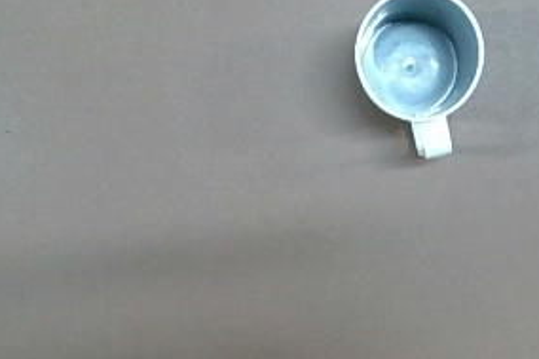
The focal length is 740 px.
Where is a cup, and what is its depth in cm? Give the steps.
Location: (420, 50)
Edges: (355, 43), (473, 90)
Apparent size = √((473 - 355)² + (90 - 43)²) = 127 px
Physical size ≈ 9.0 cm
Distance = focal length × physical size / apparent size = 740 × 9.0 / 127 = 52.4 cm
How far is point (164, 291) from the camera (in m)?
0.594
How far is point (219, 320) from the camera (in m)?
0.599
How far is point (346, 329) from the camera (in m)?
0.599
